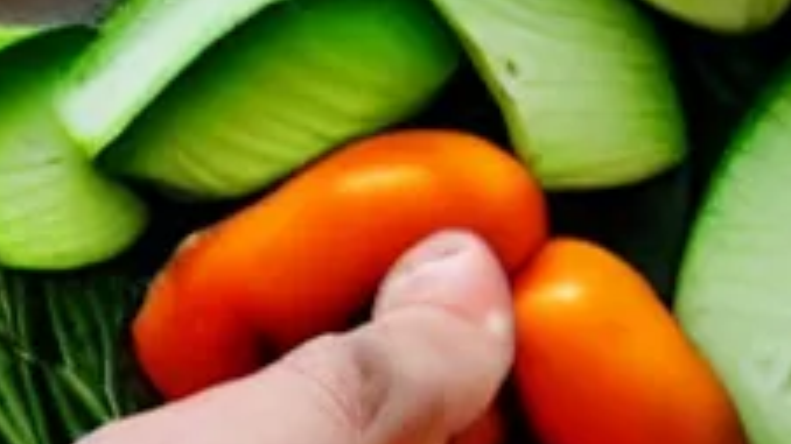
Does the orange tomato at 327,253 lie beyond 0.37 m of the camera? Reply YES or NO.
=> YES
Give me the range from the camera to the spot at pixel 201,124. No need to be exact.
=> around 0.77 m
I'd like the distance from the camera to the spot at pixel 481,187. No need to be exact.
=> around 0.76 m
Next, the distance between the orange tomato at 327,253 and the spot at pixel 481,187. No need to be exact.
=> around 0.03 m
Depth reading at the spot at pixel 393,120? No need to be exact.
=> around 0.78 m
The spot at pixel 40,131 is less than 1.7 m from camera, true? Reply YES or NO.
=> YES
